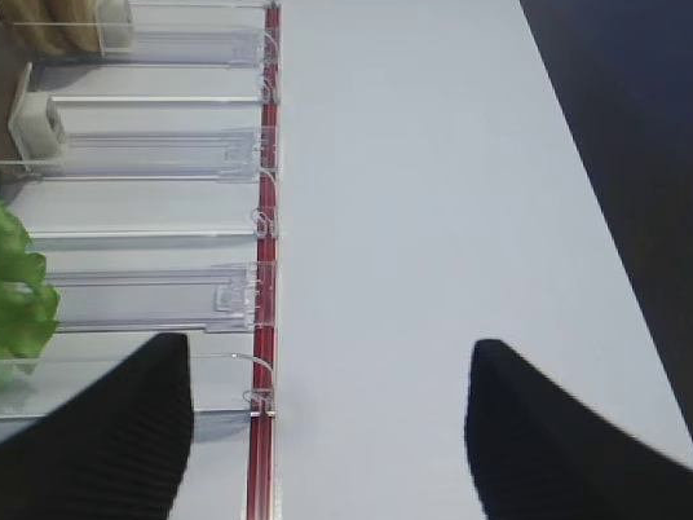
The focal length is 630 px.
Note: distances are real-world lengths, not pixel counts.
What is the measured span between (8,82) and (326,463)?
0.852 ft

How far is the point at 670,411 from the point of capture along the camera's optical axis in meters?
0.313

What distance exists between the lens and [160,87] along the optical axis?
1.420 ft

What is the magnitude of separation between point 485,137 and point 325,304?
0.558ft

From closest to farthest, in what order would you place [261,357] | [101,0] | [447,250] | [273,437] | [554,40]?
[273,437], [261,357], [447,250], [101,0], [554,40]

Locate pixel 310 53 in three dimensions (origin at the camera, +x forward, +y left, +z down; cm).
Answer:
(46.4, 2.6, -15.3)

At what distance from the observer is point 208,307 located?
0.333 m

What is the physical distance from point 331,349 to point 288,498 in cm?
7.4

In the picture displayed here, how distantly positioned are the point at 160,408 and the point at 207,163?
1.013 feet

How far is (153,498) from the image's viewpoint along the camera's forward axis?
0.101 meters

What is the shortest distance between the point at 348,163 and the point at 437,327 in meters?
0.127

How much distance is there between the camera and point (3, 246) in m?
0.253

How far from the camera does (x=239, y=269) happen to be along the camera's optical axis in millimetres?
348

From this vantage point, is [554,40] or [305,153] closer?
[305,153]

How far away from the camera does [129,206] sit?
370 millimetres

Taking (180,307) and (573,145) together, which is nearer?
(180,307)

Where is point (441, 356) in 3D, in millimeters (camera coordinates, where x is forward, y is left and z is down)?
(323, -48, 49)

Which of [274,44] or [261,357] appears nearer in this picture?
[261,357]

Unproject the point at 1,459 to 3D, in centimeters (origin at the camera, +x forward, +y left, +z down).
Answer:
(7.4, 4.0, 2.3)

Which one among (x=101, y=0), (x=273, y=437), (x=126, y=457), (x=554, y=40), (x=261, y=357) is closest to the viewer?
(x=126, y=457)

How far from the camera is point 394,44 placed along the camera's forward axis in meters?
0.476

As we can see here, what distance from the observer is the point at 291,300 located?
1.109ft

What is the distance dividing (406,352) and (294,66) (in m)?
0.239
